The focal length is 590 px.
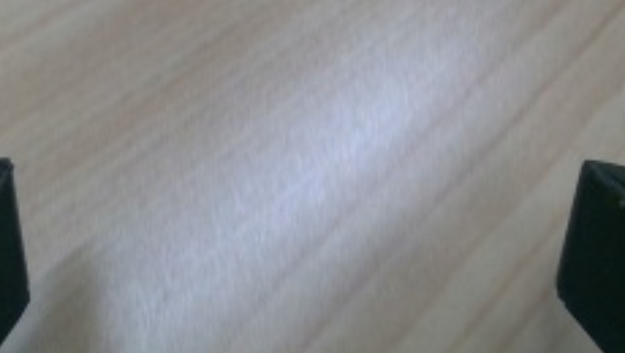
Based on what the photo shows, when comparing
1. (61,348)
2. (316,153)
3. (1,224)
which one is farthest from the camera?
(316,153)

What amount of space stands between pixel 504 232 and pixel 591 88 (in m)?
0.041

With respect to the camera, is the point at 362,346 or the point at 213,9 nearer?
the point at 362,346

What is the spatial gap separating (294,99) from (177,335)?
55 millimetres

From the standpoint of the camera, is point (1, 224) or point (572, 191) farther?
point (572, 191)

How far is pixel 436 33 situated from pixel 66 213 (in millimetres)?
89

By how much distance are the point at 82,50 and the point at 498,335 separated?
0.104m

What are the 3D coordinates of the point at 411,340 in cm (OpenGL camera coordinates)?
(1.8, -3.0, -10.9)

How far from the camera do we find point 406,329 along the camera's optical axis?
0.359 feet

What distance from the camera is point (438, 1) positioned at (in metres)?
0.141

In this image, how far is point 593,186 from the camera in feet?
0.289

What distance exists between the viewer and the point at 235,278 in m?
0.110

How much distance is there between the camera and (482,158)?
0.125 metres

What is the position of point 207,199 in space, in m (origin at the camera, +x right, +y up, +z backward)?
(-0.021, -0.005, -0.116)

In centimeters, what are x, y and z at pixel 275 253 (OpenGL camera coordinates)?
(-0.7, -1.5, -11.3)

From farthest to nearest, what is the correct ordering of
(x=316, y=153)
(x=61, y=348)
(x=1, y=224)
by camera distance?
1. (x=316, y=153)
2. (x=61, y=348)
3. (x=1, y=224)

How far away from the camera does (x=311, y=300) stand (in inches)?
4.33

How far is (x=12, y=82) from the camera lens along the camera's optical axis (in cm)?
12.2

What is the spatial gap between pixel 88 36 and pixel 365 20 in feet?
0.206

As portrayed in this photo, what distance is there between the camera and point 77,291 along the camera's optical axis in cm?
10.6

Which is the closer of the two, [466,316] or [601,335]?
[601,335]

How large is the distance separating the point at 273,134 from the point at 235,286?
3.3 centimetres

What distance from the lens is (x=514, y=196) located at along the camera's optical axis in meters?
0.123
